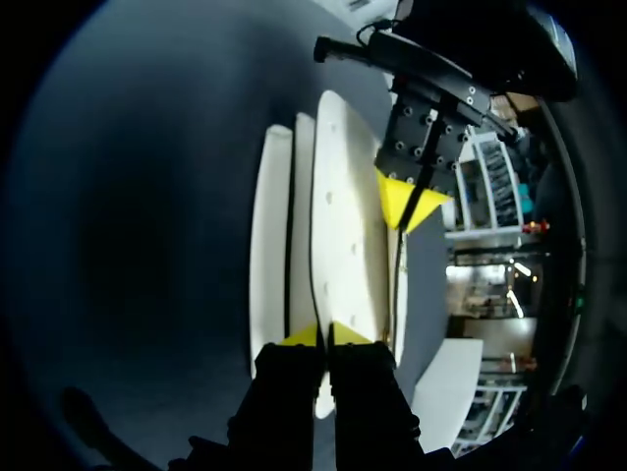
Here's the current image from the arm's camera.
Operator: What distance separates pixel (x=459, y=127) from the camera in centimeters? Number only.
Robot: 9.2
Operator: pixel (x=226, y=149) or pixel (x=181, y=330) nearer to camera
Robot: pixel (x=181, y=330)
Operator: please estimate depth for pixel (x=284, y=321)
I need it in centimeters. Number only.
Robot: 13.7
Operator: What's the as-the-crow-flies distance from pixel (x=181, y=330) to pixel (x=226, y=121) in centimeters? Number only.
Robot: 14.1
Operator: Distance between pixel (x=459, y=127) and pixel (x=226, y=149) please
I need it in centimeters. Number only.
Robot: 15.2
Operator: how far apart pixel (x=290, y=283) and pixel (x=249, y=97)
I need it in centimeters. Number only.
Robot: 15.3
